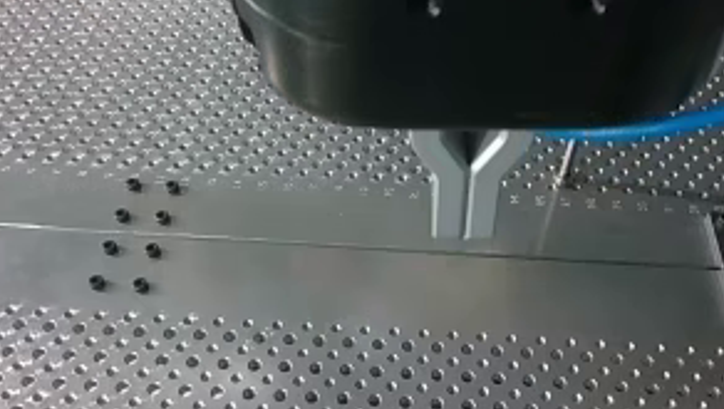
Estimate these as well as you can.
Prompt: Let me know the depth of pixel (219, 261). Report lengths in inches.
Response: 21.7 in

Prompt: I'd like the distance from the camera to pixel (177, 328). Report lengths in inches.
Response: 20.4 in

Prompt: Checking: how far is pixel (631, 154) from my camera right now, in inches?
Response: 24.2 in

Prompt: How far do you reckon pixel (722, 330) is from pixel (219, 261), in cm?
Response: 35.7 cm

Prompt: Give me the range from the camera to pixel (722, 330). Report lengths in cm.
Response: 51.1 cm

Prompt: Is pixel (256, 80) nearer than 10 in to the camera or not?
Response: no

